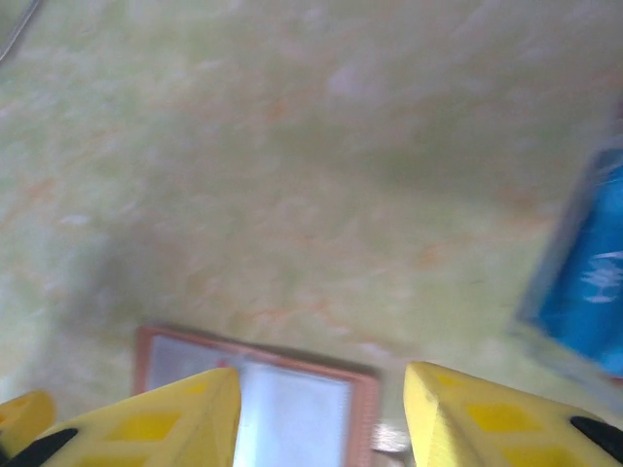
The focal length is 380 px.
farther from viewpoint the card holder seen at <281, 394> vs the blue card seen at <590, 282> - The card holder.
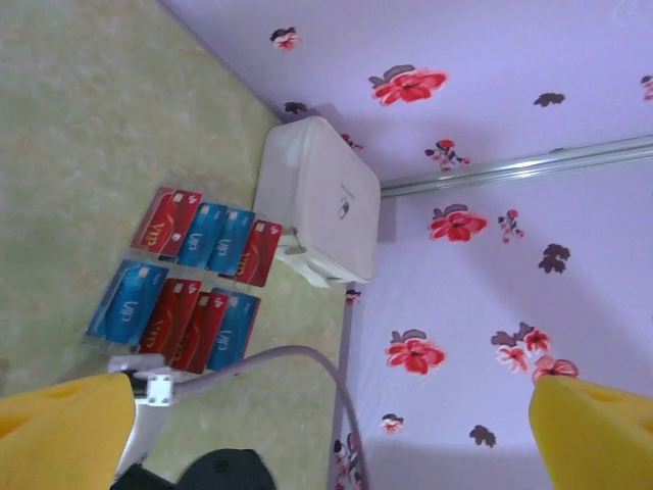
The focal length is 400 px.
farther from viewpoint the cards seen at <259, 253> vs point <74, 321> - The cards seen at <259, 253>.
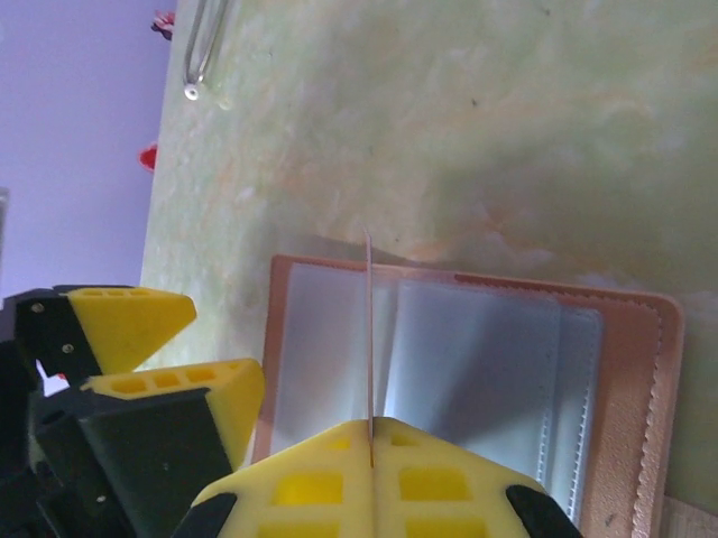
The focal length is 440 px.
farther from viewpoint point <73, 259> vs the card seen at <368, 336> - Point <73, 259>.
